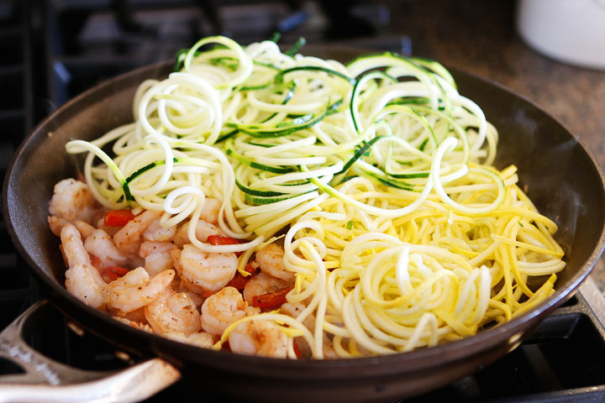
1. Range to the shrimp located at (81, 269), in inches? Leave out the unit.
16.0
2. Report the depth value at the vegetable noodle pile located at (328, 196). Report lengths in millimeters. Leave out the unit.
444
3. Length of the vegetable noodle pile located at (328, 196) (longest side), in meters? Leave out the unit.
0.264
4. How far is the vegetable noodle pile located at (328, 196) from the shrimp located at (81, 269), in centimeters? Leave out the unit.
12.9
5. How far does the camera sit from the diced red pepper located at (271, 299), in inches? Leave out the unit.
16.4
